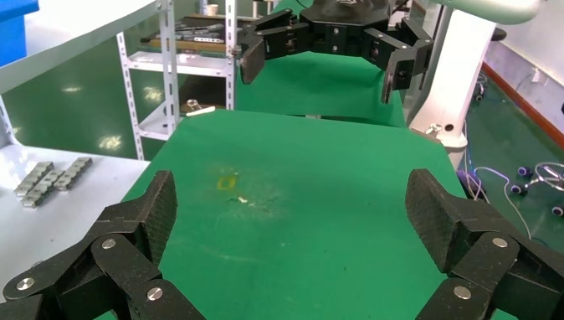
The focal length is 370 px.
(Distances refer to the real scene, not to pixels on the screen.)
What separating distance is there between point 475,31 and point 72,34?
181.6cm

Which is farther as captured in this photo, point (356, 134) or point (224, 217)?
point (356, 134)

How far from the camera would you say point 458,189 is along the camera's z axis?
70.5 cm

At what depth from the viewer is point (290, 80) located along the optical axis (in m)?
1.44

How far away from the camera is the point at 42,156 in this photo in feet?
2.83

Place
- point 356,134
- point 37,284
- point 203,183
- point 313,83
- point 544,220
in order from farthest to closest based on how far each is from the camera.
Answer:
point 544,220, point 313,83, point 356,134, point 203,183, point 37,284

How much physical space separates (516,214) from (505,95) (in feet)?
6.19

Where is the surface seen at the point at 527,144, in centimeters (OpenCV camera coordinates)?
(182.6, -11.6, 278.5)

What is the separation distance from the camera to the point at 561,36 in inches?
114.99

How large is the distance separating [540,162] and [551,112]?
1.953 ft

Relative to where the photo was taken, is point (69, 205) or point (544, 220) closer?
point (69, 205)

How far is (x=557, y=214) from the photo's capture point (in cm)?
213.9

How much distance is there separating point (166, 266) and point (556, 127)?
3292 mm

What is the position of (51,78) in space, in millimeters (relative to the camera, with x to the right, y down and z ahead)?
(-1995, -706, 3026)

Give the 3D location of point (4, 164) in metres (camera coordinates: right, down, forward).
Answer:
(-0.661, 0.011, 0.828)

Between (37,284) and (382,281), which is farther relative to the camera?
(382,281)

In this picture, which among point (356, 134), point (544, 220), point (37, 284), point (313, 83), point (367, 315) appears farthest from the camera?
point (544, 220)

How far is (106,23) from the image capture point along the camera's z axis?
490mm

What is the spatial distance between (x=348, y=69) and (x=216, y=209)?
992 millimetres

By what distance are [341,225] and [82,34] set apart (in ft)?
1.51

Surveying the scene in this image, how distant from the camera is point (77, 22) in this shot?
0.47 metres

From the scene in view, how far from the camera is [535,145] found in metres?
2.79

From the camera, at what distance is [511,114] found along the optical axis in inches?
127.02
